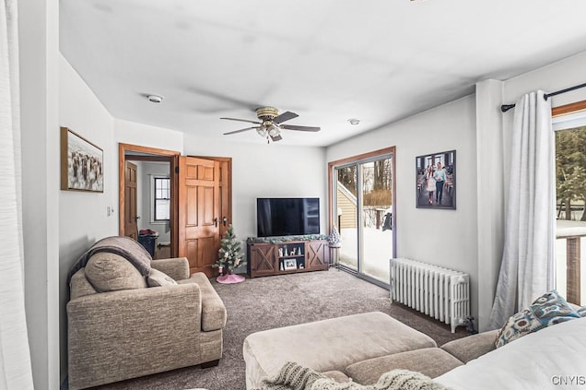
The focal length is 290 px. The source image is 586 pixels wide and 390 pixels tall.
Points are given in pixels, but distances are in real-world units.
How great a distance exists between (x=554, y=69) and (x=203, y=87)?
303 cm

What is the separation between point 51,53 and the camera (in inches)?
51.3

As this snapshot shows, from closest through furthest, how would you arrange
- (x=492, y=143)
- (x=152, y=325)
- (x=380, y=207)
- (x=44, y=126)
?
(x=44, y=126), (x=152, y=325), (x=492, y=143), (x=380, y=207)

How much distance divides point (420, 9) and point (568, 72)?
1560mm

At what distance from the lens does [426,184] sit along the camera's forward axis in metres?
3.67

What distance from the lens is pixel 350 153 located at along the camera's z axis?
5334 millimetres

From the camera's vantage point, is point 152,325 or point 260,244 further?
point 260,244

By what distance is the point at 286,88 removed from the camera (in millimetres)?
2904

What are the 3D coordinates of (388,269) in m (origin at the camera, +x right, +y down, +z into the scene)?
(1.50, 1.17, 4.59)

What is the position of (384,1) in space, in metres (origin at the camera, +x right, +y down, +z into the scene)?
(0.50, -1.06, 1.60)

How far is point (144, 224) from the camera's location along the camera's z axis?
24.1ft

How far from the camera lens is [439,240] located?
3.50m

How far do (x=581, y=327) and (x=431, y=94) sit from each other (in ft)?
8.78

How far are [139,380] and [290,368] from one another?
1974 mm

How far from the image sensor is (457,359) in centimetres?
143

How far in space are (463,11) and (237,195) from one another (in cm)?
447

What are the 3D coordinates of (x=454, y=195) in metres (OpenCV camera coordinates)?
(1.82, 0.01, 3.29)

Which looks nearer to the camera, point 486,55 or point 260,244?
point 486,55

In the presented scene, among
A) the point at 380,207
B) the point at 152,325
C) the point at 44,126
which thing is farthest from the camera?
the point at 380,207

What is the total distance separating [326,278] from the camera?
5031 millimetres

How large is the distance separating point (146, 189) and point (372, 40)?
6.97 meters

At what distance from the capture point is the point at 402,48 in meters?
2.13

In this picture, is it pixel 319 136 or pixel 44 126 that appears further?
pixel 319 136
